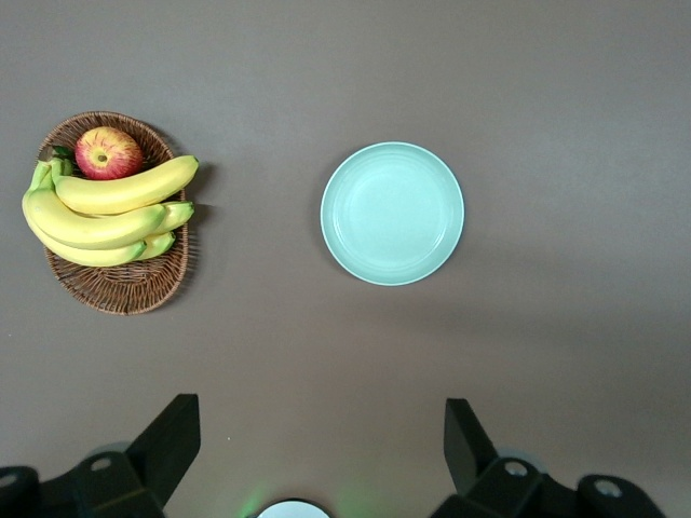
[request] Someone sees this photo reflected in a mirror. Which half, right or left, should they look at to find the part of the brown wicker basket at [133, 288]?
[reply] right
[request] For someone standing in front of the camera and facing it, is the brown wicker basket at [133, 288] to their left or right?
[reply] right
